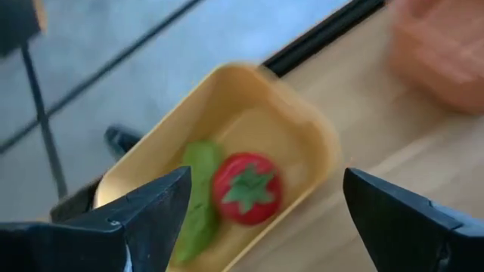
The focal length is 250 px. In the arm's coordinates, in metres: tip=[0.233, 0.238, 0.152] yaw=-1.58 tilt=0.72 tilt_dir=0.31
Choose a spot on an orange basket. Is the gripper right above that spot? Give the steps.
Orange basket: at (437, 41)
Where the gripper would land: (295, 204)
Offset right in the picture ≈ 0.123 m
Offset up in the picture ≈ 0.116 m
Picture right, in the arm's axes = (cos(yaw), sin(yaw)) = (cos(-1.58), sin(-1.58)) = (-0.009, -1.000)
Picture up, in the arm's axes = (-sin(yaw), cos(yaw)) = (1.000, -0.009)
Move = offset right × picture right + offset up × picture up = 0.123 × (-0.009, -1.000) + 0.116 × (1.000, -0.009) = (0.115, -0.124) m
Target = tip + move = (0.233, 0.238) + (0.115, -0.124) = (0.348, 0.114) m
Length of the move = √(0.115² + (-0.124)²) = 0.169 m
Lined up (within 0.02 m)? 0.169 ≥ 0.02, so no
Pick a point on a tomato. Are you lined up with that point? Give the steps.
Tomato: at (247, 183)
Where the gripper would land: (295, 204)
Offset right in the picture ≈ -0.037 m
Offset up in the picture ≈ 0.016 m
Picture right, in the arm's axes = (cos(yaw), sin(yaw)) = (cos(-1.58), sin(-1.58)) = (-0.009, -1.000)
Picture up, in the arm's axes = (-sin(yaw), cos(yaw)) = (1.000, -0.009)
Move = offset right × picture right + offset up × picture up = -0.037 × (-0.009, -1.000) + 0.016 × (1.000, -0.009) = (0.016, 0.037) m
Target = tip + move = (0.233, 0.238) + (0.016, 0.037) = (0.249, 0.275) m
Length of the move = √(0.016² + 0.037²) = 0.040 m
Lined up (within 0.02 m)? 0.040 ≥ 0.02, so no
